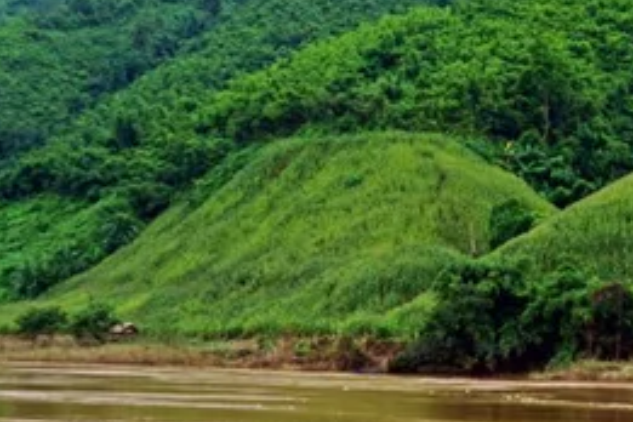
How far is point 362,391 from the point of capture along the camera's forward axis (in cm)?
4916

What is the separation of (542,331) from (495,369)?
9.88 ft

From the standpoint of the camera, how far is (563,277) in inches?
2493

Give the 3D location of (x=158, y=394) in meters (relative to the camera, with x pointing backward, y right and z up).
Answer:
(-44.83, -5.16, -6.01)

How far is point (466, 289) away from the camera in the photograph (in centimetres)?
6375

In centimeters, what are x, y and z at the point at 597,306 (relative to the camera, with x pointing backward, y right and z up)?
(-6070, 1280, -437)

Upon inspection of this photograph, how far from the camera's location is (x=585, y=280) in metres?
63.5

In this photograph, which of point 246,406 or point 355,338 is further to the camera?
point 355,338

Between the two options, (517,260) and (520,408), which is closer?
(520,408)

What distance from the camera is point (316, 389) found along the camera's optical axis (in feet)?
166

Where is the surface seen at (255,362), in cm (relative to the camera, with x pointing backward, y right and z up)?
(-7622, -337, -851)

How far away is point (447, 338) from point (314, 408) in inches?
1087

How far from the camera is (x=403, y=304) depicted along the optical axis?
254ft

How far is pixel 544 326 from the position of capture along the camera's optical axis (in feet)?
205

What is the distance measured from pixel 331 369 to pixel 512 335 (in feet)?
39.9

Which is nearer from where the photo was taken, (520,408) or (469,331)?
(520,408)

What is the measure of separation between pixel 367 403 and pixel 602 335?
23.2 m

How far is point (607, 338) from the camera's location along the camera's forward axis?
60686 millimetres

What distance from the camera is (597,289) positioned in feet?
201

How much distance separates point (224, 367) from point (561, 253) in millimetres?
19927

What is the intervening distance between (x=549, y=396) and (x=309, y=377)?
1955 centimetres
